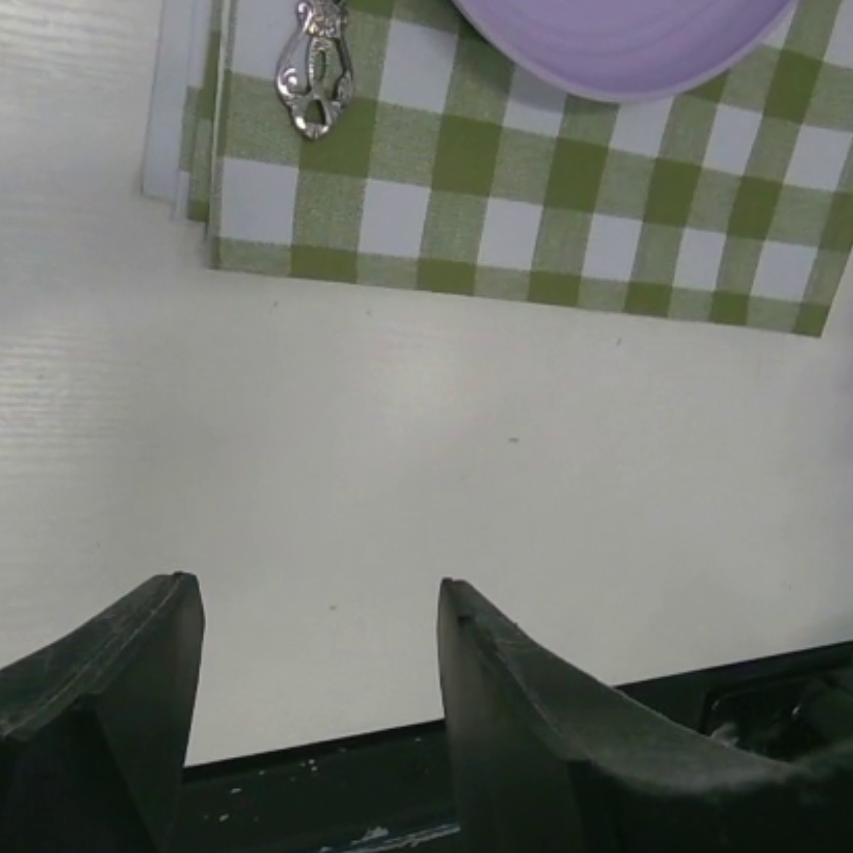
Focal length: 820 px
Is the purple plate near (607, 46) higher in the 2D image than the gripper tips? yes
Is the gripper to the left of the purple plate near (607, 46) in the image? yes
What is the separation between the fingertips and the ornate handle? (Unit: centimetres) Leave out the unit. 17.6
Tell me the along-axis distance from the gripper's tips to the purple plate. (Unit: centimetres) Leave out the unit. 21.9
